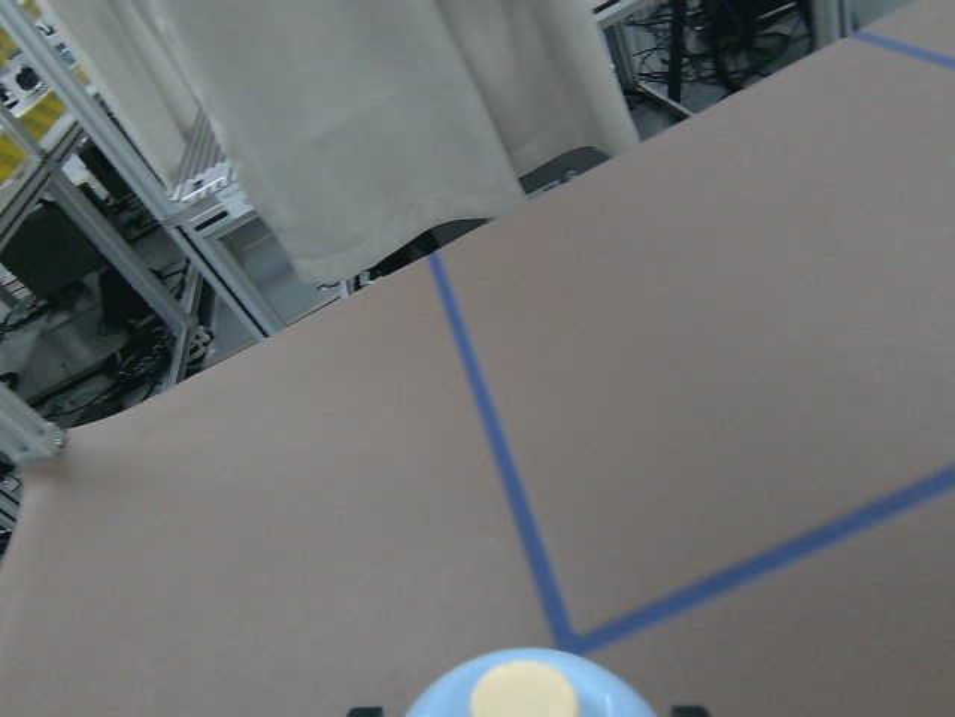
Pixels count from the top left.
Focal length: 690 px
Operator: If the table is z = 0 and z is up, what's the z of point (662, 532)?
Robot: approx. 0.0 cm
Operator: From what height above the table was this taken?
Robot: approx. 29.8 cm
